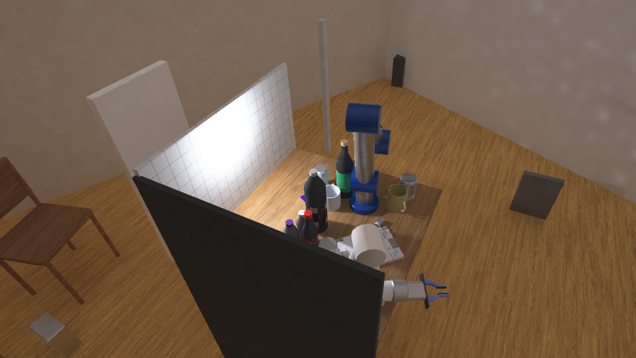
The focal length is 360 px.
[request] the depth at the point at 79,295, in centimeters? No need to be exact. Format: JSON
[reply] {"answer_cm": 239}
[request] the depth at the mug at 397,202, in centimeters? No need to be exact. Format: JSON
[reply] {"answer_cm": 157}
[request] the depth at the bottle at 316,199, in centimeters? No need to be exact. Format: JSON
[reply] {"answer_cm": 142}
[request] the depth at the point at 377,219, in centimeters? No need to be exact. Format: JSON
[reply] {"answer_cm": 159}
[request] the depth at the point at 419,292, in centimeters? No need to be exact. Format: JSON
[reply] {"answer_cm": 118}
